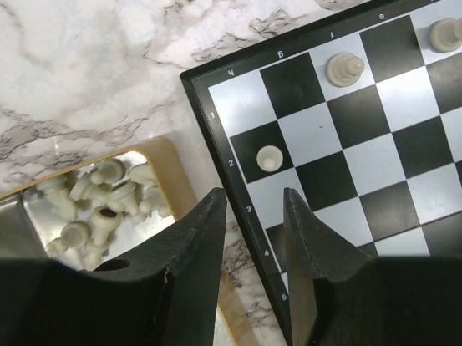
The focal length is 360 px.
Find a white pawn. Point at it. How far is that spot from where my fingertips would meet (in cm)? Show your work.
Where the fingertips would meet: at (253, 195), depth ≈ 14.9 cm
White pawn: at (109, 172), depth ≈ 23.4 cm
Ahead = object depth − fingertip depth = 23.4 − 14.9 = 8.5 cm
Right of the fingertips ≈ -9.8 cm
Down from the fingertips ≈ -0.4 cm
Straight-line distance = √(ahead² + right² + down²) = √(8.5² + (-9.8)² + (-0.4)²) = 13.0 cm
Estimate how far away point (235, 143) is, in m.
0.226
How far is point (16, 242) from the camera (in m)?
0.232
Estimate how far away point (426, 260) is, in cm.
3.4
